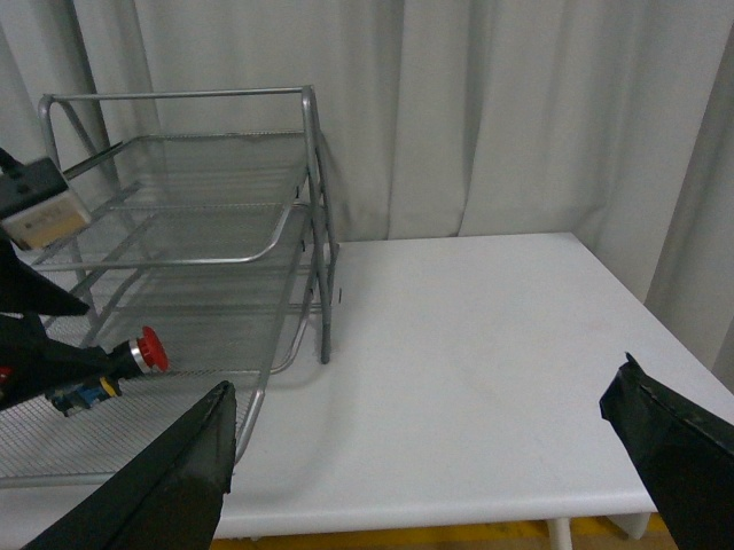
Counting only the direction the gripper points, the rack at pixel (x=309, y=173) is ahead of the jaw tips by 40.7 cm.
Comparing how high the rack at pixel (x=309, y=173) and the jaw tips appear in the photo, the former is higher.
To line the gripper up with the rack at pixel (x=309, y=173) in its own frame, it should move 7.2 cm to the left and 7.7 cm down.
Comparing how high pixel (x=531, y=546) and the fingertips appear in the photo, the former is lower.
